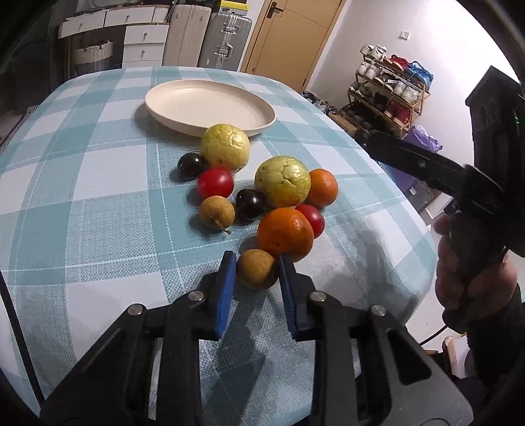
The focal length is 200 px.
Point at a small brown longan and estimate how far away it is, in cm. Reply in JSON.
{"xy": [256, 269], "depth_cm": 12.1}
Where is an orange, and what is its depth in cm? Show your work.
Pixel: (284, 234)
Edges: (258, 226), (313, 240)
Size in the image = sqrt((313 - 258)^2 + (240 - 226)^2) = 57 px
True size ≈ 4.1 cm
Distance = focal length * true size / size in the image = 200 * 4.1 / 57 = 14.4 cm
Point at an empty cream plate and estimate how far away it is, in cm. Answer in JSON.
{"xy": [210, 106], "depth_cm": 31.7}
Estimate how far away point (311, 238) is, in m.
0.14
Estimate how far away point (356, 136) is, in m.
1.76
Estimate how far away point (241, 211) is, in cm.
17.6
